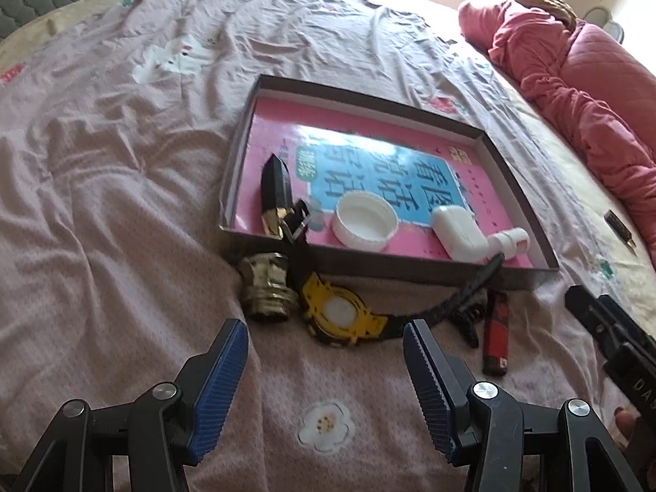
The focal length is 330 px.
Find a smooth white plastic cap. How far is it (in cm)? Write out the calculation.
Position in the image: (364, 221)
Endpoints: (335, 208), (393, 237)
Size in the image = sqrt((393 - 335)**2 + (237 - 208)**2) = 65 px
Actual size ~ 4.9 cm
Distance from the camera = focal length * actual size / size in the image = 330 * 4.9 / 65 = 24.9 cm
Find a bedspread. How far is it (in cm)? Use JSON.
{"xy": [82, 215], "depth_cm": 19.8}
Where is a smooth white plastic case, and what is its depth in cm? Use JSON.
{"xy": [460, 232], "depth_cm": 26.3}
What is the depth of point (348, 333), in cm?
21.0
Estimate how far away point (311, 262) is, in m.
0.216
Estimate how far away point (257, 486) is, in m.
0.136
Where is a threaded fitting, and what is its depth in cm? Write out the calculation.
Position in the image: (267, 287)
Endpoints: (241, 290), (287, 285)
Size in the image = sqrt((287 - 241)**2 + (290 - 285)**2) = 46 px
Actual size ~ 2.8 cm
Distance from the camera = focal length * actual size / size in the image = 330 * 2.8 / 46 = 20.1 cm
